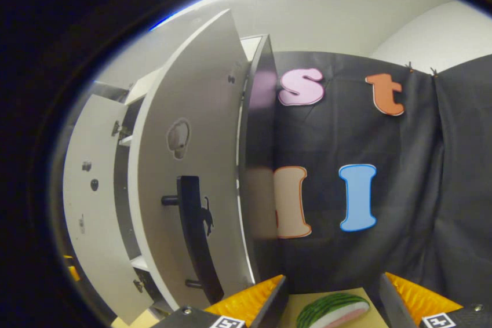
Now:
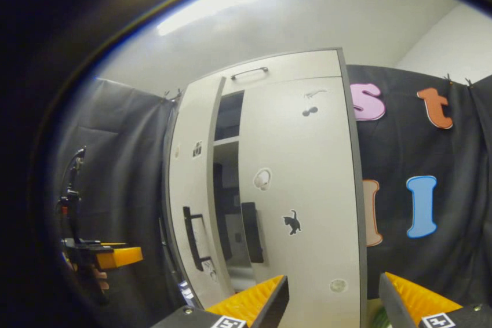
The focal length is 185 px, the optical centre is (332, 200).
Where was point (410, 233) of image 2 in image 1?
[344, 225]
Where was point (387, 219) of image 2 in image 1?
[317, 209]
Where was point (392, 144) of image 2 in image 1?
[326, 129]
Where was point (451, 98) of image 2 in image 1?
[407, 85]
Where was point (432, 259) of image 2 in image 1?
[371, 255]
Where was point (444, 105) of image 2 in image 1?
[396, 92]
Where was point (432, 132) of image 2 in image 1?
[377, 118]
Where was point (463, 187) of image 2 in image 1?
[410, 179]
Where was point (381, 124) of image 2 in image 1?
[316, 109]
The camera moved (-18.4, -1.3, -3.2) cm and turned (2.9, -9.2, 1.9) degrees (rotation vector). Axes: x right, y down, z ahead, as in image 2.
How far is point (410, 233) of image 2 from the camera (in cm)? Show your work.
Match in image 1: (344, 225)
Lens distortion: too large to triangulate
Depth ~ 79.8 cm
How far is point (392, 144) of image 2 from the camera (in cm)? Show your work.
Match in image 1: (326, 129)
Lens distortion: too large to triangulate
Depth ~ 75.8 cm
